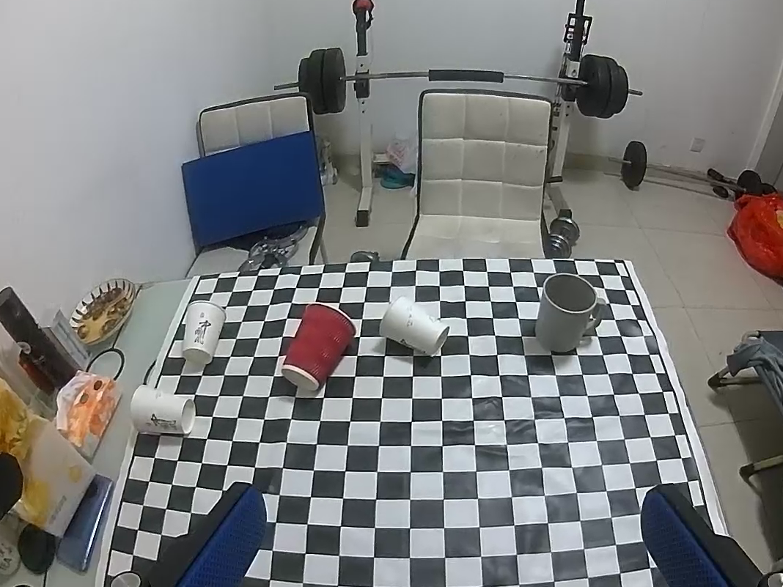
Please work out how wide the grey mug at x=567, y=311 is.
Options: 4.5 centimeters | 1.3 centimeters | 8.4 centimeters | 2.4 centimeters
8.4 centimeters

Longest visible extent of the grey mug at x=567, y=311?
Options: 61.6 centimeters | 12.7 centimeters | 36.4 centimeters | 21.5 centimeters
12.7 centimeters

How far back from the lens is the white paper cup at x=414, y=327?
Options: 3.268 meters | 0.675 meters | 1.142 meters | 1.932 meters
0.675 meters

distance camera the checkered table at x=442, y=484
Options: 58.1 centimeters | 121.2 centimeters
58.1 centimeters

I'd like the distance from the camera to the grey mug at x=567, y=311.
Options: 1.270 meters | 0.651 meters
0.651 meters

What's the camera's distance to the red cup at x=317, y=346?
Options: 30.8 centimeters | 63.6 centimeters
63.6 centimeters

